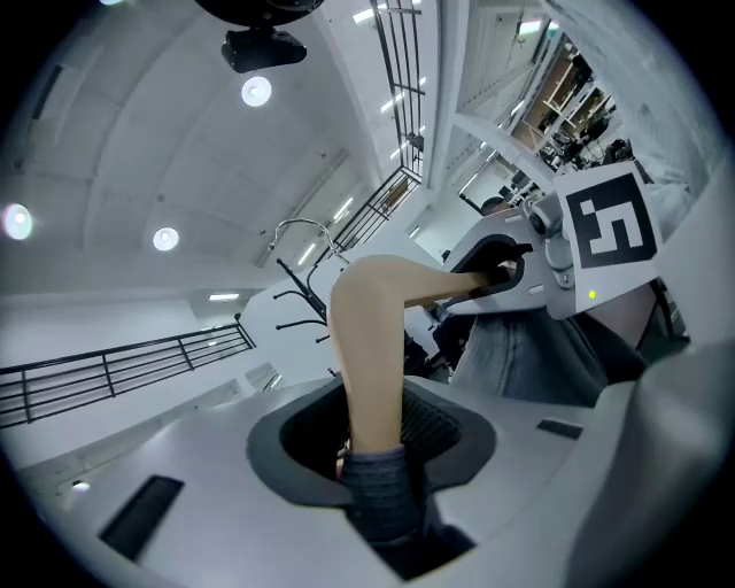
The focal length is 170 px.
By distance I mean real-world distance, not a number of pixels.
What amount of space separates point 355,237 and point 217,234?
12.804ft

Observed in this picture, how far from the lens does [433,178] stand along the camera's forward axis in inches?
151.62

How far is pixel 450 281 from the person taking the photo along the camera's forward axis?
0.134 metres

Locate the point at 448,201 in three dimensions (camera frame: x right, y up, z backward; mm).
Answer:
(2734, 3136, -5151)

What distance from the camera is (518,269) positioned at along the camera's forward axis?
0.413 feet

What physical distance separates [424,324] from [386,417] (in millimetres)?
2911

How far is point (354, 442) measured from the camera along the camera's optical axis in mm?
84

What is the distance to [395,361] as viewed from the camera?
0.098m

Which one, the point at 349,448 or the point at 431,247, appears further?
the point at 431,247

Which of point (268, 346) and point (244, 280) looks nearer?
point (268, 346)

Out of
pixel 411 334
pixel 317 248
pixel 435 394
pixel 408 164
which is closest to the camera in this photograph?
pixel 435 394

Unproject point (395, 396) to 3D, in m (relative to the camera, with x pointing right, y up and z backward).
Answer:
(0.016, -0.060, -0.092)

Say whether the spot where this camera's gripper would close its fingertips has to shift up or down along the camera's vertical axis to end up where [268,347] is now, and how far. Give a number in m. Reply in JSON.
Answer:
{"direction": "down", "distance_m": 1.137}

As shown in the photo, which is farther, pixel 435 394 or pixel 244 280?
pixel 244 280

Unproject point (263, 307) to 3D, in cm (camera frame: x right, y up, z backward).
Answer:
(-232.0, -29.4, -353.0)

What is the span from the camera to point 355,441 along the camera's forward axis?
0.276 feet

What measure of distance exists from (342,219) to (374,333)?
23.405 feet

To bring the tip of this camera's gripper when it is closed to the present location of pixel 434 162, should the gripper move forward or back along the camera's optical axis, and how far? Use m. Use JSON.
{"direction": "forward", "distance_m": 3.203}

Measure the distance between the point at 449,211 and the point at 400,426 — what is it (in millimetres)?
6373

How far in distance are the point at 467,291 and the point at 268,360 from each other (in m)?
4.366

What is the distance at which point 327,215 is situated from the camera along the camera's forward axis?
6.432m

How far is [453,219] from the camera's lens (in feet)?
16.679

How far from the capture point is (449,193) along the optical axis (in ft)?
16.877

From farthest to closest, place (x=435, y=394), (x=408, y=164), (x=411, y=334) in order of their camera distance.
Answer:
(x=408, y=164) → (x=411, y=334) → (x=435, y=394)

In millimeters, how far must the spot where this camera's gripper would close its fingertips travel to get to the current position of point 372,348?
25

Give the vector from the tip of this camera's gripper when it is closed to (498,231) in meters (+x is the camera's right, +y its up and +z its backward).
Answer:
(0.112, 0.111, -0.021)

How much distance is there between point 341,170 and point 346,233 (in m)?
2.474
